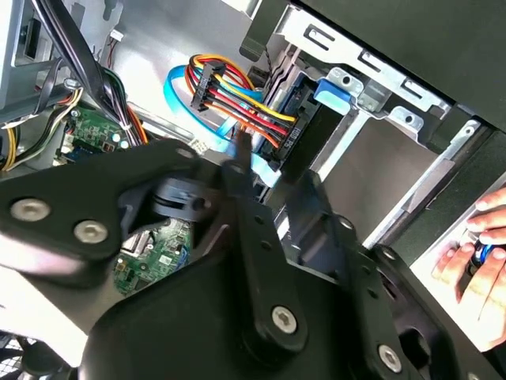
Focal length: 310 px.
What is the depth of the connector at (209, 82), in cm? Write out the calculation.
Actual span: about 2.5 cm
Edges: (199, 111), (217, 61)
Apparent span = sqrt((217 - 199)^2 + (111 - 61)^2) = 53 px
Depth = focal length * actual span / apparent span = 310 * 2.5 / 53 = 14.6 cm
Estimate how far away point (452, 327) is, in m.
0.09
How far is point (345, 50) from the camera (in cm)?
12.3
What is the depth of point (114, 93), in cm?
22.7
